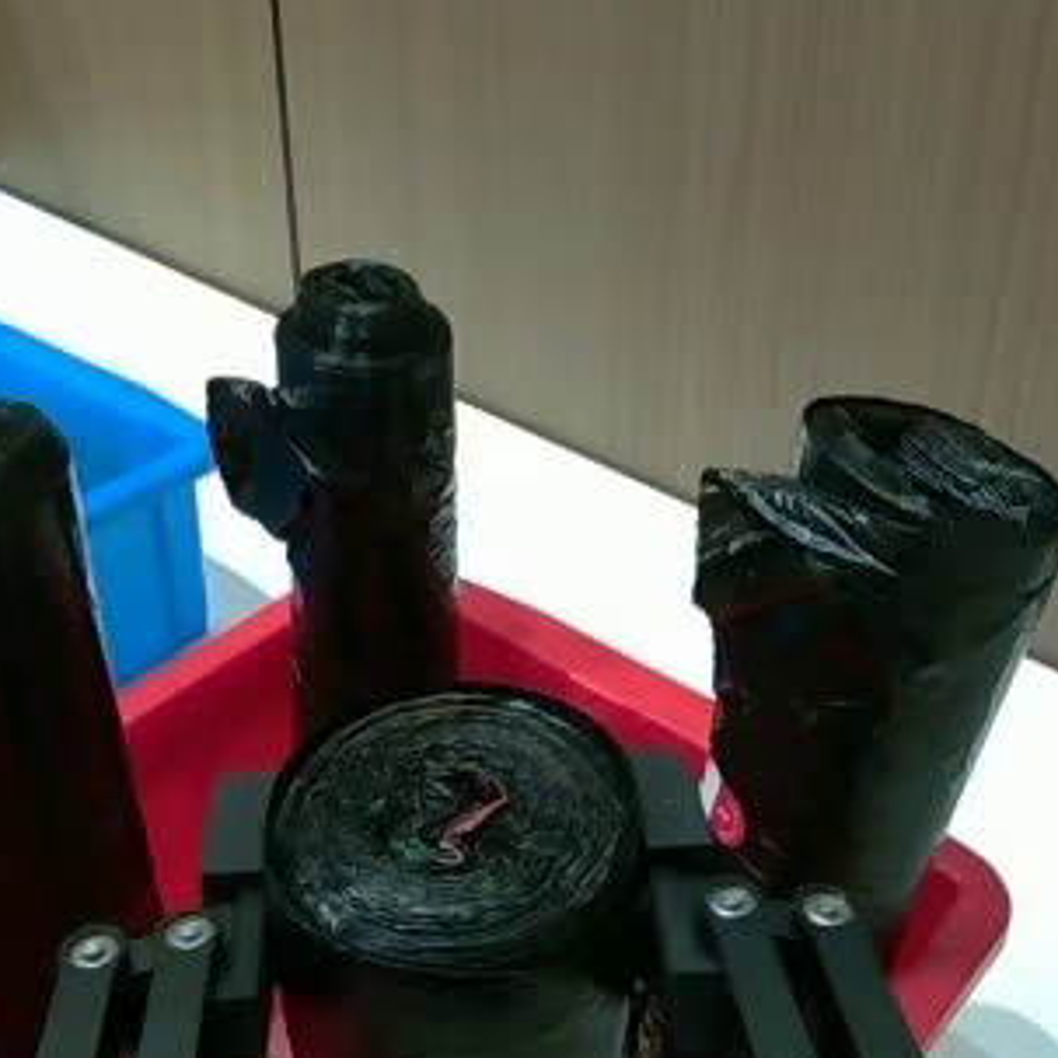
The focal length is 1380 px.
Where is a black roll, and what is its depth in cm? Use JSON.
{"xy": [871, 581], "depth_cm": 21.4}
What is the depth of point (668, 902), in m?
0.14
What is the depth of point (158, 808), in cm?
32.6
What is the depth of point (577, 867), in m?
0.14
